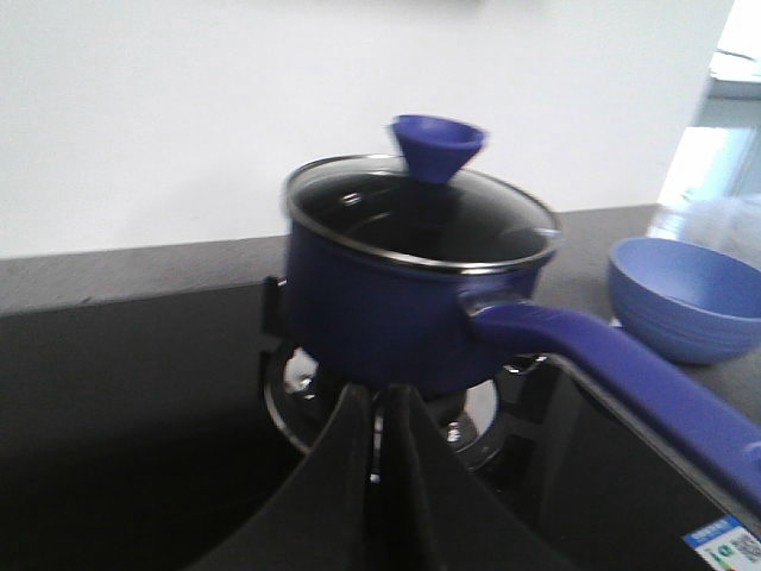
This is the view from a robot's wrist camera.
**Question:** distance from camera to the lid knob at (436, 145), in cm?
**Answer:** 31.0 cm from the camera.

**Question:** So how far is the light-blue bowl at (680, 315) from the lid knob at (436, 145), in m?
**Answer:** Around 0.276 m, point to point.

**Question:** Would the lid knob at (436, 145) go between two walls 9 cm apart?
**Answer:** Yes.

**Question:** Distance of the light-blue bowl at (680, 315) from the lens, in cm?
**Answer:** 46.3 cm, roughly.

